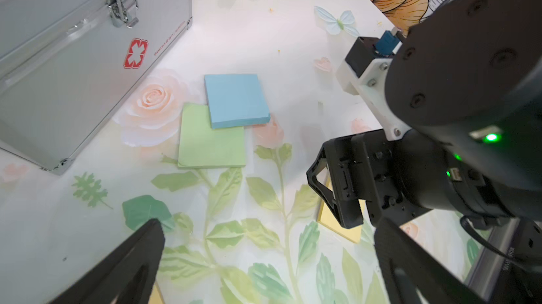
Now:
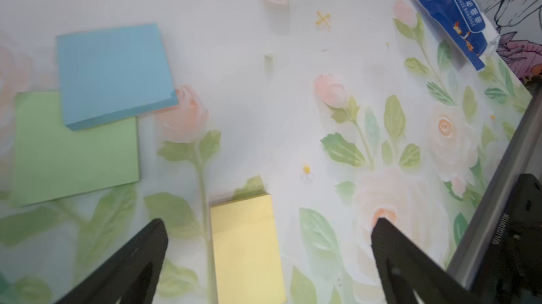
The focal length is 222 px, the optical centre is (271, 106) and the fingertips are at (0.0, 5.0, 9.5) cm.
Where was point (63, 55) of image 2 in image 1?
[209, 85]
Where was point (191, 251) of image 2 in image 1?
[274, 219]
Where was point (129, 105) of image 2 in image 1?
[245, 117]
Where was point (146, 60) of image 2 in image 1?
[253, 93]
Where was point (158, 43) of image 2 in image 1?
[258, 85]
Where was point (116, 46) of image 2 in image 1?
[236, 83]
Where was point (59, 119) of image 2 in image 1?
[207, 120]
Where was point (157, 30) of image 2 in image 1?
[257, 77]
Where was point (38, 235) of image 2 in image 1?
[187, 188]
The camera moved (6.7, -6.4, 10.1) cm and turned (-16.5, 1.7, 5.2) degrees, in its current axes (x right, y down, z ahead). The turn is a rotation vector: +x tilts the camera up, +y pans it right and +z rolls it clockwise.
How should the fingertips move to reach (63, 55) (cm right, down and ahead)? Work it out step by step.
Match in image 1: (209, 85)
Lens distortion: small
Without the rotation = (209, 85) rotated by (16.5, -1.7, -5.2) degrees = (192, 23)
Disparity in x = 192 - 63 = 129 px
Pixels from centre = 192 - 271 = -79 px
Depth = (focal length * move right - pixels from centre * move ahead) / disparity = (222 * 6.7 - (-79) * 10.1) / 129 = (1487.4 - (-797.9)) / 129 = 2285.3 / 129 = 17.7 cm
Right of the camera: about -16.7 cm
Down from the camera: about -3.9 cm
Offset = (right, down, depth) - fingertips = (-16.7, -3.9, 17.7) - (0.0, 5.0, 9.5) = (-16.7, -8.9, 8.2) cm
Between the fingers? no
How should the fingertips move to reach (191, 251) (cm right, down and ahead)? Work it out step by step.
Match in image 1: (274, 219)
Lens distortion: small
Without the rotation = (274, 219) rotated by (16.5, -1.7, -5.2) degrees = (274, 147)
Disparity in y = 147 - 251 = -104 px
Pixels from centre = 147 - 106 = 41 px
Depth = (focal length * move down - pixels from centre * move ahead) / disparity = (222 * (-6.4) - 41 * 10.1) / (-104) = (-1420.8 - 414.1) / (-104) = -1834.9 / (-104) = 17.6 cm
Right of the camera: about -6.4 cm
Down from the camera: about 10.8 cm
Offset = (right, down, depth) - fingertips = (-6.4, 10.8, 17.6) - (0.0, 5.0, 9.5) = (-6.4, 5.8, 8.1) cm
Between the fingers? no
